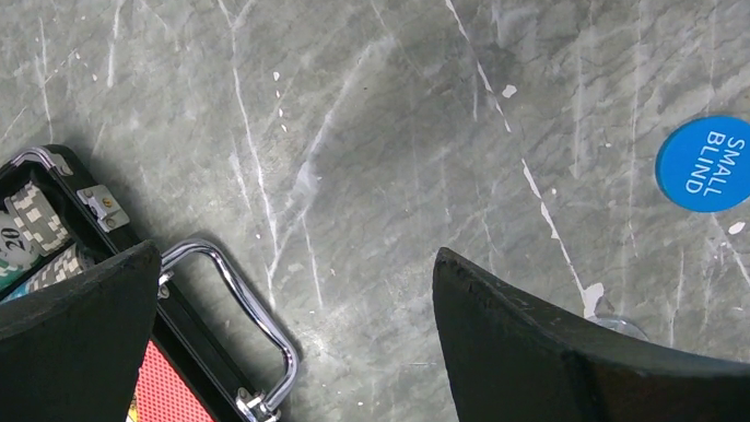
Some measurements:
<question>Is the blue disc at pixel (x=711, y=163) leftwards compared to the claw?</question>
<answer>no</answer>
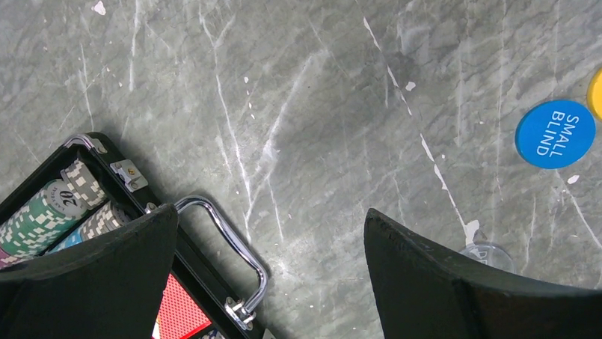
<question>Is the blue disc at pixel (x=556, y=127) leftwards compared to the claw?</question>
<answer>no</answer>
